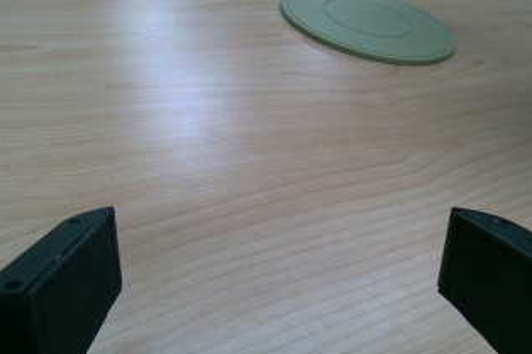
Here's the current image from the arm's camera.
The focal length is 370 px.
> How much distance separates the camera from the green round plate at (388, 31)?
32 centimeters
